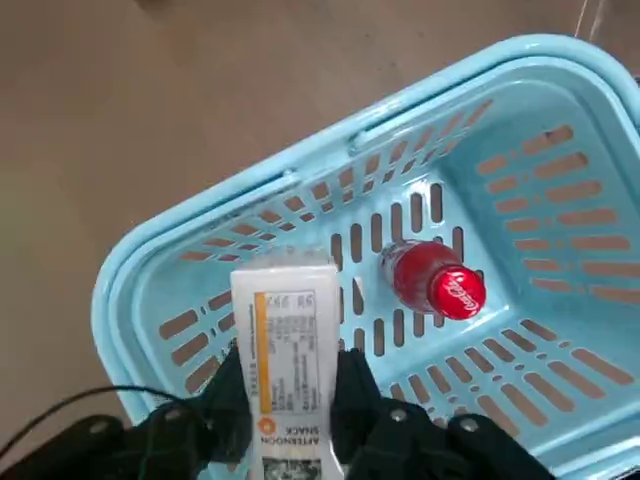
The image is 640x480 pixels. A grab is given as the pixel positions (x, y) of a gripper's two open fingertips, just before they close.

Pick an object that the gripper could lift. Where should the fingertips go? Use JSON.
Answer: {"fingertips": [[413, 324], [453, 242]]}

